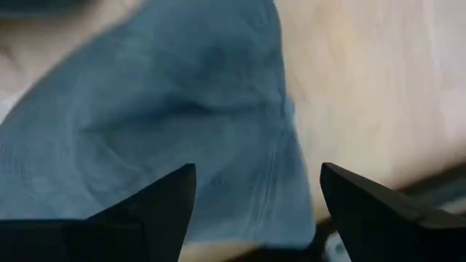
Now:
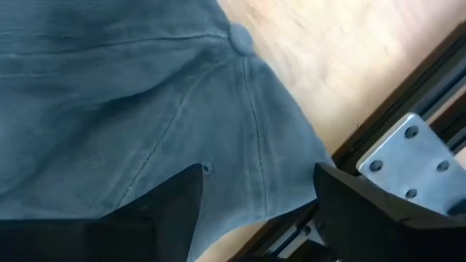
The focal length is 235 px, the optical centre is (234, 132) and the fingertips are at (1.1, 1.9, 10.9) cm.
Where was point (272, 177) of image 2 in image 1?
[271, 208]
